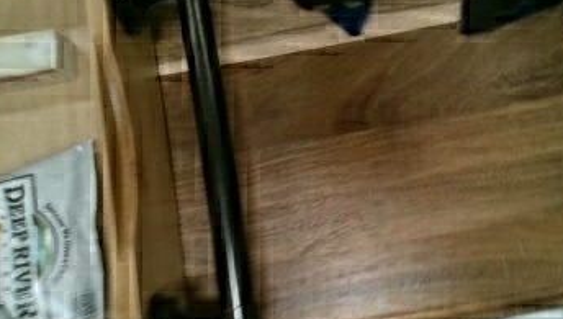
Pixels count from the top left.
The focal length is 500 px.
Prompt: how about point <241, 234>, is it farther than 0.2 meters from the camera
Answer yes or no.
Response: Yes

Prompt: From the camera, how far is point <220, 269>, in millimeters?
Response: 310

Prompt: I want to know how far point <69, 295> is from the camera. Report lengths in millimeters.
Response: 346

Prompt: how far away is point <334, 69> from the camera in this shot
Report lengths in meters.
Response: 0.394

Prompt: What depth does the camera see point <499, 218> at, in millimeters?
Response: 360

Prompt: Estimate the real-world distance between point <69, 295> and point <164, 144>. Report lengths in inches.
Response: 4.7

